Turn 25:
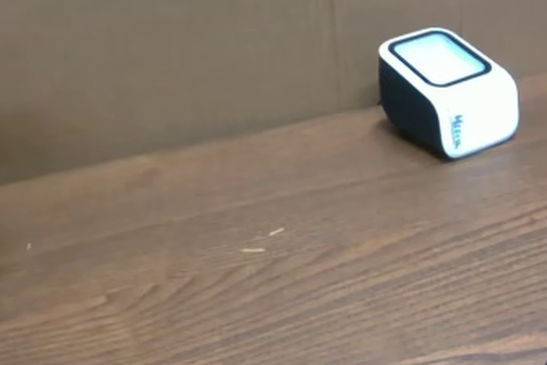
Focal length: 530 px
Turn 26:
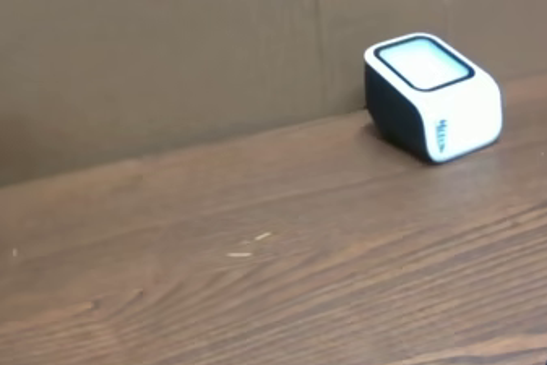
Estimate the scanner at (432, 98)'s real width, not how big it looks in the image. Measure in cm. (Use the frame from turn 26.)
11.7cm, roughly.
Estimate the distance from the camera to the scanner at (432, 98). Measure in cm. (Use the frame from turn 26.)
It's about 47.6cm away.
